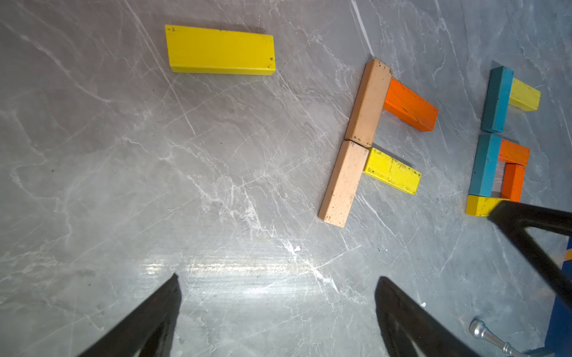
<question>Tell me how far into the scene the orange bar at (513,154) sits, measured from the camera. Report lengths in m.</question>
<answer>Around 0.326 meters.</answer>
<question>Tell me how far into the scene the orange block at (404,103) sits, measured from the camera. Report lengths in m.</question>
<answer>Around 0.241 meters.</answer>
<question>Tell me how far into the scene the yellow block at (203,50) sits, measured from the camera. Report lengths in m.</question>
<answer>Around 0.166 meters.</answer>
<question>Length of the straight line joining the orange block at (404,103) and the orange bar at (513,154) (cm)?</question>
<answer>approx 25.1 centimeters</answer>
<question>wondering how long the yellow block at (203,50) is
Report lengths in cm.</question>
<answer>Approximately 8.9 centimeters.</answer>
